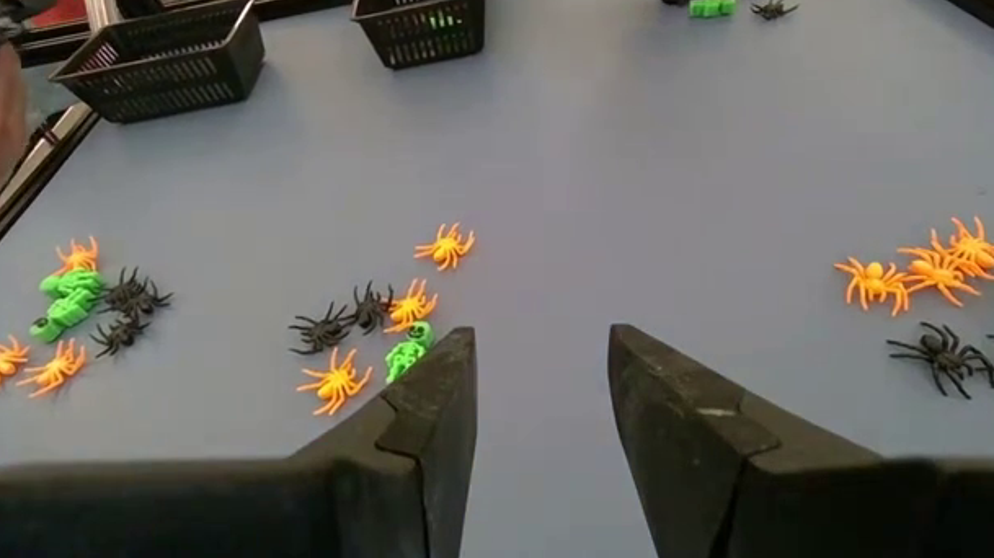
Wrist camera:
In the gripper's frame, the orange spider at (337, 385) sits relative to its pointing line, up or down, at 8.2 centimeters down.
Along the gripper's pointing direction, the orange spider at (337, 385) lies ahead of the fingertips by 11.6 centimeters.
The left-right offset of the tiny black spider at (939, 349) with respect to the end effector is 17.3 centimeters to the right.
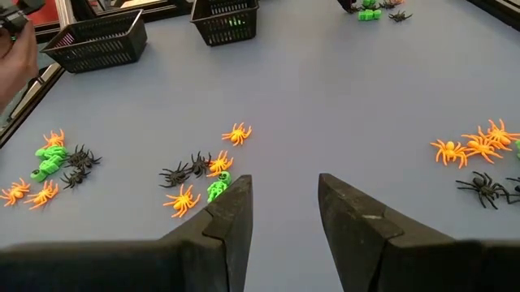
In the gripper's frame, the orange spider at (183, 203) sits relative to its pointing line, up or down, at 8.2 centimeters down.
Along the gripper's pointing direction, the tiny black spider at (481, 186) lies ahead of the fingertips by 9.5 centimeters.
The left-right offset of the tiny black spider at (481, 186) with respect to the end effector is 17.2 centimeters to the right.
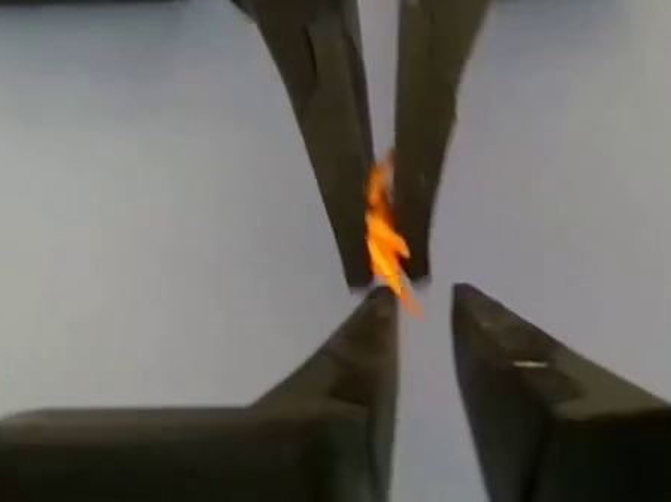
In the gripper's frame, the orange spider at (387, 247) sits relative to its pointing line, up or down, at 1.7 centimeters up.
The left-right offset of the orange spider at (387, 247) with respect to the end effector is 0.8 centimeters to the left.
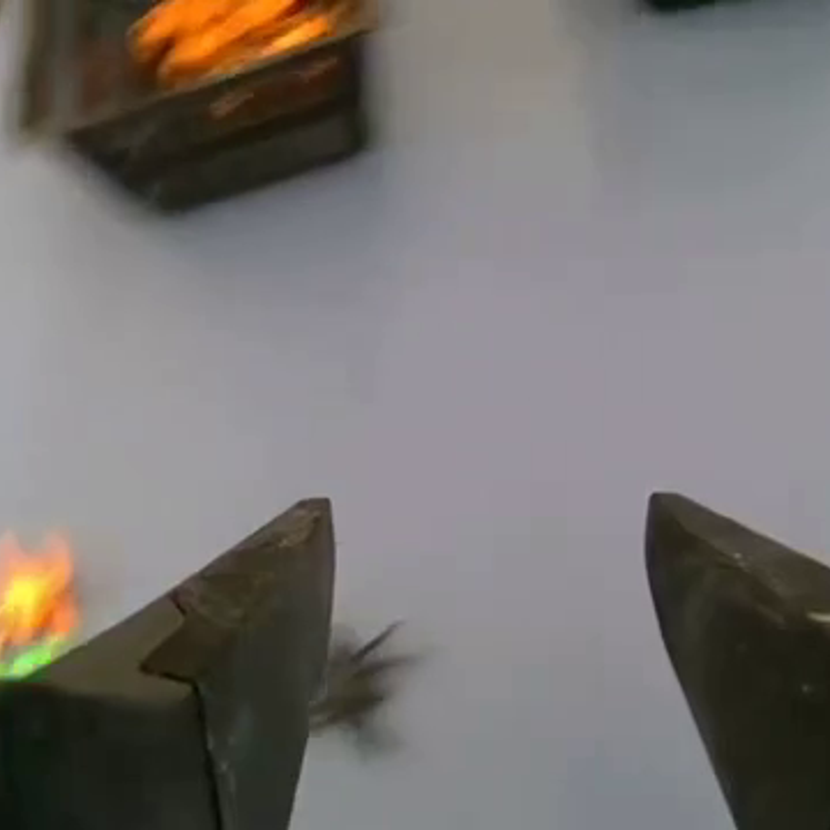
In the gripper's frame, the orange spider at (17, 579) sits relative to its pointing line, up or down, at 5.7 centimeters down.
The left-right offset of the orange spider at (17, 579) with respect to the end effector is 11.8 centimeters to the left.
